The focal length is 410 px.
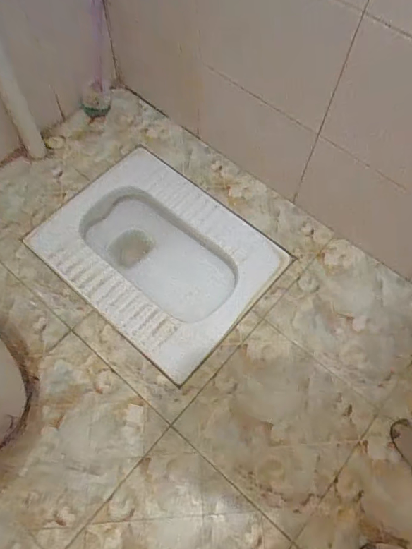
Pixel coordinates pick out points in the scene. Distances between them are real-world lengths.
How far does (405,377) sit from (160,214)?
71.6 centimetres

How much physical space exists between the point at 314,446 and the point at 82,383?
1.588 ft

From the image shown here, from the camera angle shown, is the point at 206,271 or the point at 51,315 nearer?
the point at 51,315

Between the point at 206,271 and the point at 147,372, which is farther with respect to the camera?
the point at 206,271

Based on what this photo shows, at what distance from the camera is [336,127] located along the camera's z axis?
0.791 metres

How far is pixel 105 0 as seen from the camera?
0.938 meters

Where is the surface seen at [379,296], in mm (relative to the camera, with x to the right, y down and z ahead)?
(403, 52, 942)

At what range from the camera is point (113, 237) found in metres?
1.170

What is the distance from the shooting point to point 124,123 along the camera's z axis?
1.146m

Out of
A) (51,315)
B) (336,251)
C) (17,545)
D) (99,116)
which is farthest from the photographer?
(99,116)

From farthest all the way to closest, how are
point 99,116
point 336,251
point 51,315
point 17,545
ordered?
point 99,116 > point 336,251 > point 51,315 > point 17,545

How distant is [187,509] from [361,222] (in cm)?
71.1

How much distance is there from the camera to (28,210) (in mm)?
1030

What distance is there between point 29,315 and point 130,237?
1.221 ft

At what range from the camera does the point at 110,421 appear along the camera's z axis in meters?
0.817

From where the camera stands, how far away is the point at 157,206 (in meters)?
1.091

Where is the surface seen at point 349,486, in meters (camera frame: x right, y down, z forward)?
(0.268, 0.395, 0.758)

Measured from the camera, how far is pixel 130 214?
112.5 cm

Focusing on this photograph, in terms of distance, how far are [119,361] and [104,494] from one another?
0.814ft

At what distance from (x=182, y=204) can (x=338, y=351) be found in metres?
0.521

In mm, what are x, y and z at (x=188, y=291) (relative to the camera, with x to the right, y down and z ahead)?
(-46, 44, 1031)

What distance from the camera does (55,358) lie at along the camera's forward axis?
864 mm

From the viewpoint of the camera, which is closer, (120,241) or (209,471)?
(209,471)
